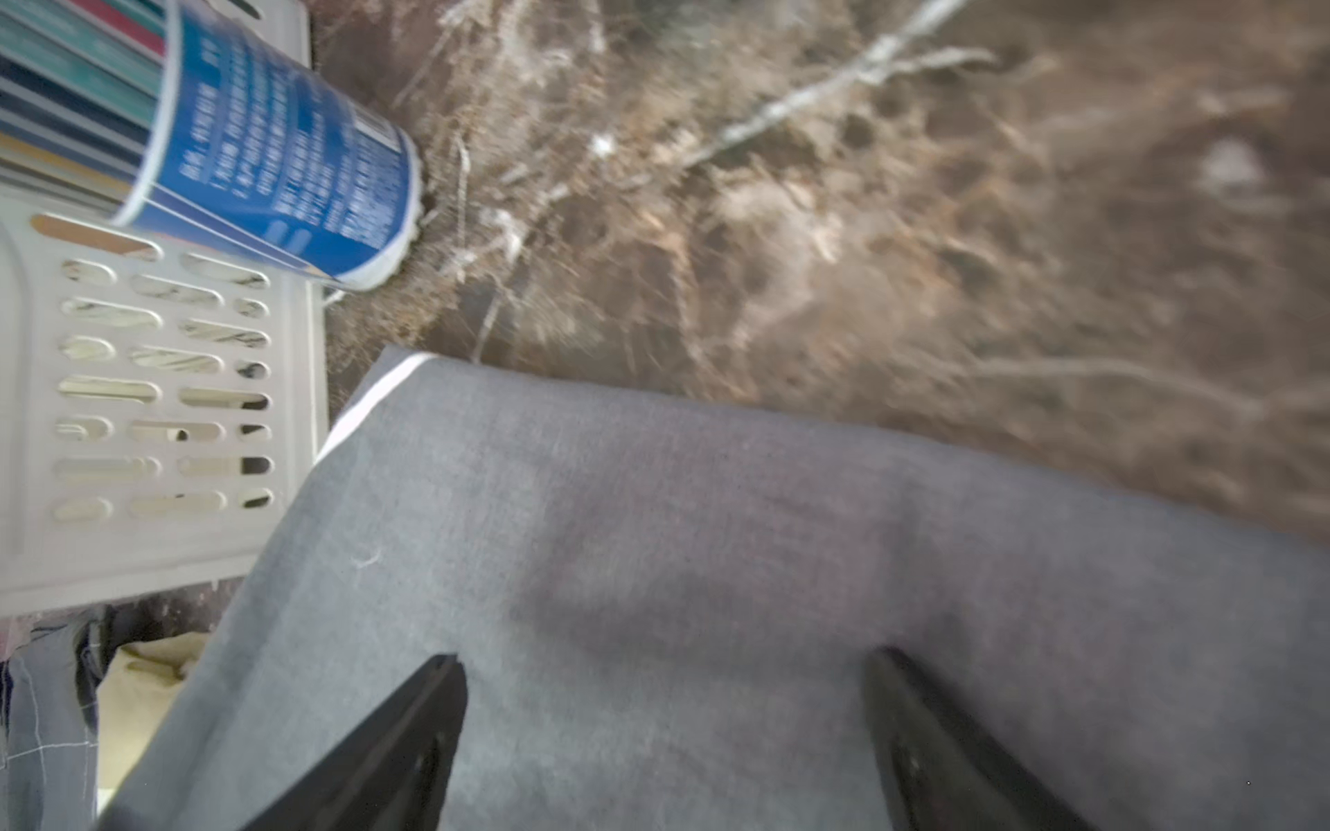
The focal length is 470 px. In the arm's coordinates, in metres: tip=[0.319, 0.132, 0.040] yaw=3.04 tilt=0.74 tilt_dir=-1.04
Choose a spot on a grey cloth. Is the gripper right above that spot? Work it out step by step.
Grey cloth: pixel (662, 564)
Where the gripper would land: (693, 657)
Gap right in the image ≈ -0.010 m
Gap up in the image ≈ 0.019 m
Image right, in the arm's axes = (cos(yaw), sin(yaw)) = (cos(3.04), sin(3.04)) = (-0.995, 0.101)
Image up, in the arm's axes = (-sin(yaw), cos(yaw)) = (-0.101, -0.995)
Move = gap right × image right + gap up × image up = -0.010 × (-0.995, 0.101) + 0.019 × (-0.101, -0.995) = (0.008, -0.020) m
New position = tip + move = (0.319, 0.132) + (0.008, -0.020) = (0.327, 0.112) m
Distance to move = √(0.008² + (-0.020)²) = 0.022 m
Lined up (within 0.02 m)? 0.022 ≥ 0.02, so no
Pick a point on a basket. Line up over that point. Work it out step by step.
Basket: pixel (163, 408)
Where the gripper would land: (693, 657)
Gap right in the image ≈ -0.185 m
Gap up in the image ≈ 0.060 m
Image right, in the arm's axes = (cos(yaw), sin(yaw)) = (cos(3.04), sin(3.04)) = (-0.995, 0.101)
Image up, in the arm's axes = (-sin(yaw), cos(yaw)) = (-0.101, -0.995)
Move = gap right × image right + gap up × image up = -0.185 × (-0.995, 0.101) + 0.060 × (-0.101, -0.995) = (0.178, -0.078) m
New position = tip + move = (0.319, 0.132) + (0.178, -0.078) = (0.497, 0.054) m
Distance to move = √(0.178² + (-0.078)²) = 0.194 m
Lined up before the move (within 0.02 m)? 0.194 ≥ 0.02, so no
